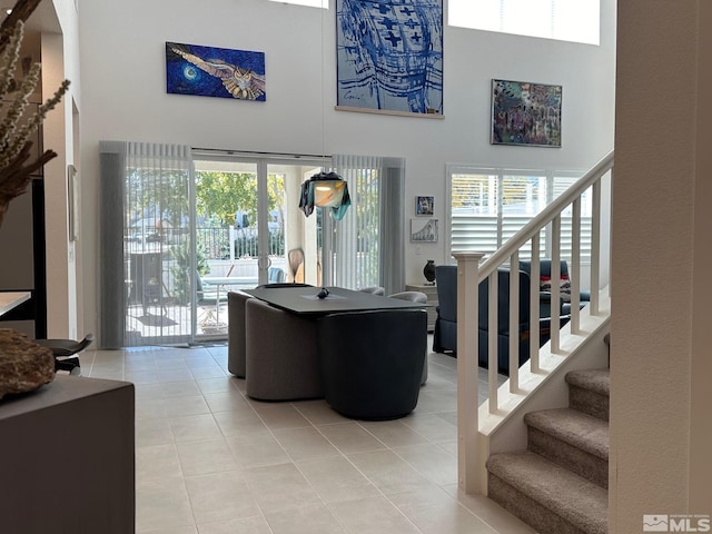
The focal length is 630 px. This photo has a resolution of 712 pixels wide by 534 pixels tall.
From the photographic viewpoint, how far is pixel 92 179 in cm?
727

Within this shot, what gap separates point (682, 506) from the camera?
148 centimetres

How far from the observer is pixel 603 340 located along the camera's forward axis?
3.21 m

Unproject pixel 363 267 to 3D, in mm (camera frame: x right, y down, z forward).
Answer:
(97, 7, 8414)

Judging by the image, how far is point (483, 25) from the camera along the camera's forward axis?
906 cm

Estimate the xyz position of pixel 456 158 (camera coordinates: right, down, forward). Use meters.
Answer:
(1.43, -1.54, 8.88)

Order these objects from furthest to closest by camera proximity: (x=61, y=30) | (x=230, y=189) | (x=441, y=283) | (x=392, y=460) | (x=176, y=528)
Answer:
(x=230, y=189) → (x=441, y=283) → (x=61, y=30) → (x=392, y=460) → (x=176, y=528)

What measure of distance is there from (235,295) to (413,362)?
228 centimetres

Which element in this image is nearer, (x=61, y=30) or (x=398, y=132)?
(x=61, y=30)

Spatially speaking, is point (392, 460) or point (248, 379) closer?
point (392, 460)

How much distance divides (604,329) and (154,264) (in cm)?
565

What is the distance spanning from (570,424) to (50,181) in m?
4.14

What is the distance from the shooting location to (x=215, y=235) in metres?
7.93

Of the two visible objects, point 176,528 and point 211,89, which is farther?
point 211,89

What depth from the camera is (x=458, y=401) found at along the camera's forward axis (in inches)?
123

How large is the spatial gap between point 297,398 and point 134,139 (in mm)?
4130

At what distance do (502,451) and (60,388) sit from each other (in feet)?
7.87

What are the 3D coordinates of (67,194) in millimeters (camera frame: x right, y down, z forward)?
(-2304, -582, 5004)

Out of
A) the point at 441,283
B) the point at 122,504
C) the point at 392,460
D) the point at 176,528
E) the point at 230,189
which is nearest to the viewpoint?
the point at 122,504

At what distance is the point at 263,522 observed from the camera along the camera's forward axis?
281 centimetres

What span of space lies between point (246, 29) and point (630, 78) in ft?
22.8

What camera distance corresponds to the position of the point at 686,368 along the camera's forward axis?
1474 mm

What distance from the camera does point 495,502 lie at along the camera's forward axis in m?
2.98
